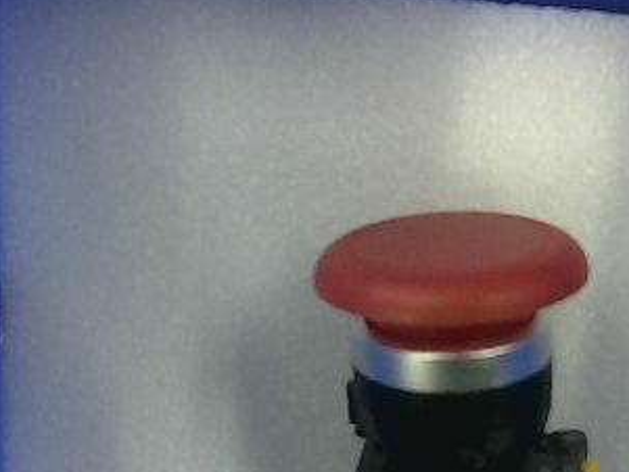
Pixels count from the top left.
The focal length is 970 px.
Q: please estimate depth for the point at (164,205)
(in millimeters) Just the number.
A: 161
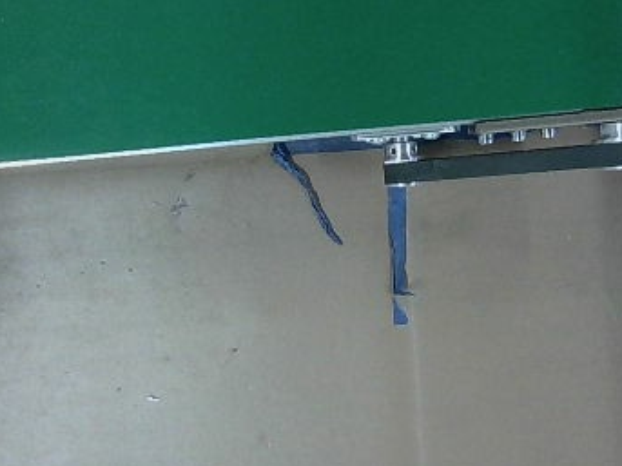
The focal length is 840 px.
Q: please estimate depth for the point at (349,242)
(in millimeters) Just the number.
A: 453
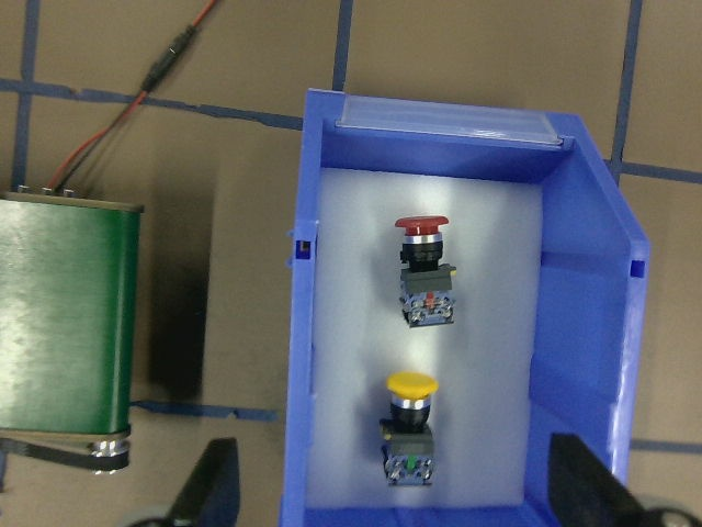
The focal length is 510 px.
Q: please estimate depth for the point at (276,266)
(in millimeters) Just the number.
A: 407
